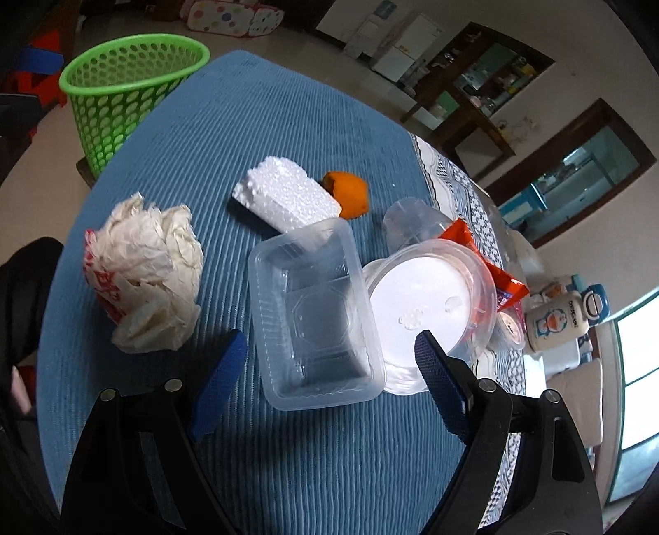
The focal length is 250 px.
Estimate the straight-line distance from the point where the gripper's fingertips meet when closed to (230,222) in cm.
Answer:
8.4

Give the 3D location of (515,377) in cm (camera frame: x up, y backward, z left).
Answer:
(-13.4, -22.4, -22.1)

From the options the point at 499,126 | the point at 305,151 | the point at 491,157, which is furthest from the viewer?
the point at 491,157

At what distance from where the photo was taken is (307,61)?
2.108 metres

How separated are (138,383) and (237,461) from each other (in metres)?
0.055

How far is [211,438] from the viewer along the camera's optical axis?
3.24 inches

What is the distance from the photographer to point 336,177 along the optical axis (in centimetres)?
17.0

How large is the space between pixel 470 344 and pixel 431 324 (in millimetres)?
30

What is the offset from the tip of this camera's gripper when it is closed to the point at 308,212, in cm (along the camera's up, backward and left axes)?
(6.5, -0.2, 1.3)

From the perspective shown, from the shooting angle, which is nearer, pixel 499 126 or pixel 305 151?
pixel 305 151

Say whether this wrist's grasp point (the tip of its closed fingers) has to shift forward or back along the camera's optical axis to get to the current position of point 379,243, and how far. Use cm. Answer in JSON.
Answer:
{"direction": "forward", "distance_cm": 6.1}

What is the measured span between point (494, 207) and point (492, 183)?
2.199m

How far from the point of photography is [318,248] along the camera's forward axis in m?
0.119

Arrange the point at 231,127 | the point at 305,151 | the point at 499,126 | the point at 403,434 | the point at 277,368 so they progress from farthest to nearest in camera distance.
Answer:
the point at 499,126
the point at 305,151
the point at 231,127
the point at 403,434
the point at 277,368

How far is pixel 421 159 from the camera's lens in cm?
32.1

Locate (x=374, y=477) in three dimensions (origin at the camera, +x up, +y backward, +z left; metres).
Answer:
(-0.121, -0.107, -0.025)

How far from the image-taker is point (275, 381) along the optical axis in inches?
4.13

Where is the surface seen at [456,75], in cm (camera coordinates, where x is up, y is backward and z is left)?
(319.4, -299.5, -211.7)

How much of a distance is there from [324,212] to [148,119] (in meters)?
0.156

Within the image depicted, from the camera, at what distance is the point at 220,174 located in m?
0.145

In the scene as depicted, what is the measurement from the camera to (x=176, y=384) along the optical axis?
0.062 m

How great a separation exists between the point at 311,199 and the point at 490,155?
286.8 cm

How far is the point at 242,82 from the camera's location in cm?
20.3

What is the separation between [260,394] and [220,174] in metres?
0.130

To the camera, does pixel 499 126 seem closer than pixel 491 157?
Yes

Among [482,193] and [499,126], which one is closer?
[482,193]

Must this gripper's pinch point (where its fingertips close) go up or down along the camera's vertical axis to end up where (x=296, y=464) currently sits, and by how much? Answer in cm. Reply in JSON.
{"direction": "down", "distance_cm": 5.9}
